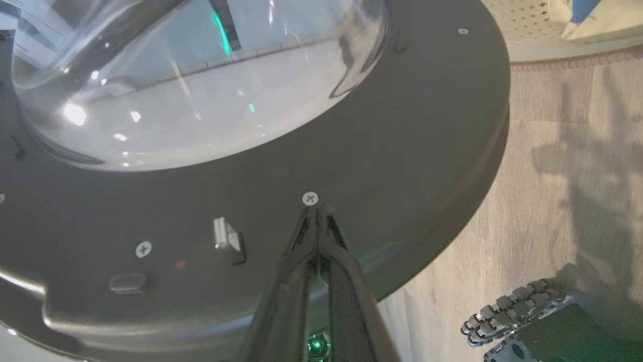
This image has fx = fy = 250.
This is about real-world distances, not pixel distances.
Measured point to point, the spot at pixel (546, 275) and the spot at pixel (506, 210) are 15.3 cm apart.
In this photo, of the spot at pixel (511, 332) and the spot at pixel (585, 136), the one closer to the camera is the spot at pixel (585, 136).
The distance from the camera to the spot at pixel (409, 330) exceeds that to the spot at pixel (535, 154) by 104.8 cm.
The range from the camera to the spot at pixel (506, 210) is 56.6 cm.
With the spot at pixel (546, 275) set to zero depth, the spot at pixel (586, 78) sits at -17.7 cm.
